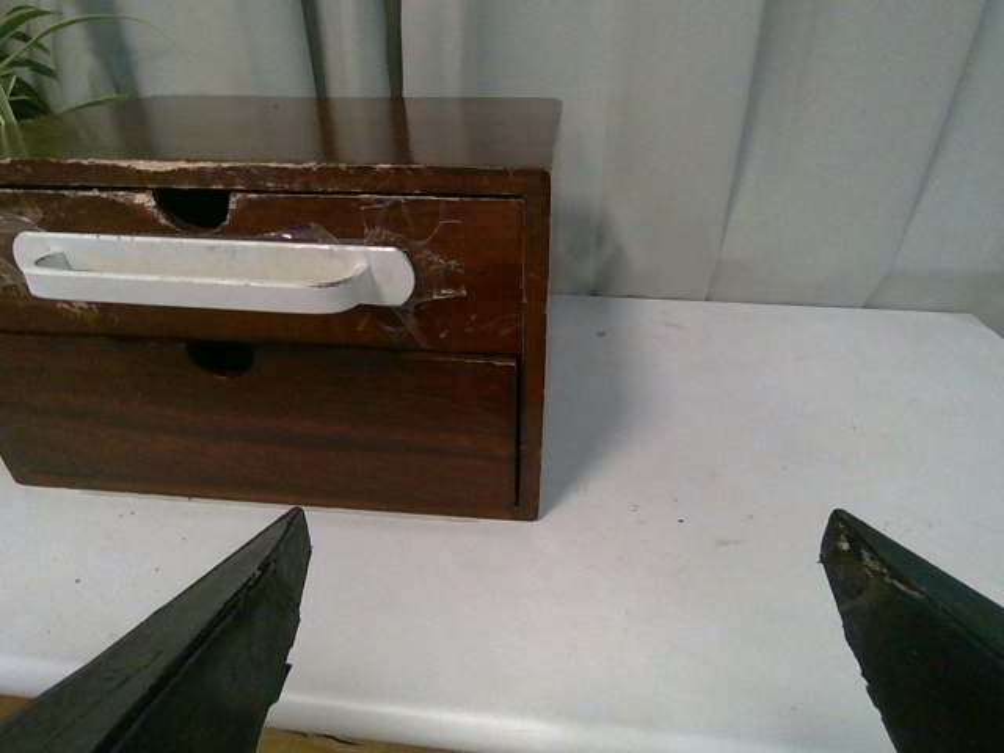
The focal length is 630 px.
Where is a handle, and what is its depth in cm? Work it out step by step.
Pixel: (214, 272)
Edge pixels: (18, 265), (415, 283)
Size in the image = sqrt((415 - 18)**2 + (283 - 265)**2) = 397 px
Real size ~ 19.3 cm
Depth = focal length * real size / size in the image = 630 * 19.3 / 397 = 30.6 cm
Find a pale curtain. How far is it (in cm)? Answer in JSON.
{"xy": [755, 141], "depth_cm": 54.6}
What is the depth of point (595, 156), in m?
0.571
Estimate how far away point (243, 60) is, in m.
0.556
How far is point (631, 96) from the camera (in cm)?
53.7
